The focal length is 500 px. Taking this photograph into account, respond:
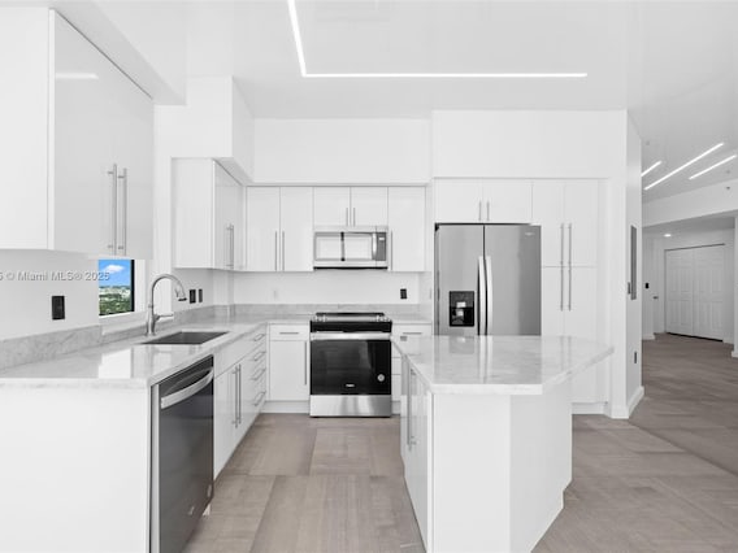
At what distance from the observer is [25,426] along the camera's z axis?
1784 millimetres

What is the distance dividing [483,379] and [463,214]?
2857 millimetres

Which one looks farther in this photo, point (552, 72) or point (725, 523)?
point (552, 72)

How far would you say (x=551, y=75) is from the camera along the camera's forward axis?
12.1 ft

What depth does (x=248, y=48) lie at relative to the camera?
3247 mm

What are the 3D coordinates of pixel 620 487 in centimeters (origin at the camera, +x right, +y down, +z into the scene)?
(152, 128, 303)

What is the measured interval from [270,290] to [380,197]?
147 cm

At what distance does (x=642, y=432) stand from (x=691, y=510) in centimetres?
144

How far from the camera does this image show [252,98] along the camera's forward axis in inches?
161

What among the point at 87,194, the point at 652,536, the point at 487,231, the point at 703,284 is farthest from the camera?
the point at 703,284

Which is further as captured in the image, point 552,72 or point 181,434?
point 552,72

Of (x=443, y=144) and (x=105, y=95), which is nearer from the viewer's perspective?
(x=105, y=95)

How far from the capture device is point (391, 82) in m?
3.78

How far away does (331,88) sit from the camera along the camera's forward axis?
391 cm

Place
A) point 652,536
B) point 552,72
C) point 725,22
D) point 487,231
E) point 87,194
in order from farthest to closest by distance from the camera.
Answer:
1. point 487,231
2. point 552,72
3. point 725,22
4. point 652,536
5. point 87,194

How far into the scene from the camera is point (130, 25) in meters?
2.10

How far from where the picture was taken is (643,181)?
7.62 metres

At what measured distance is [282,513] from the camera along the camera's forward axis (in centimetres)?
265

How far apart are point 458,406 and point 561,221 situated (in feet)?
9.93

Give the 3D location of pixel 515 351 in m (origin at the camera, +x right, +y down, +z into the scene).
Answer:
(0.71, 0.36, 2.44)

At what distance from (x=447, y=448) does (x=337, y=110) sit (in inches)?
131

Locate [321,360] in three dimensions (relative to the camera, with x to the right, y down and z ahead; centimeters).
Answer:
(-43, 75, 445)

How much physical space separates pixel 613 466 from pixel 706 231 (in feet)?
30.2
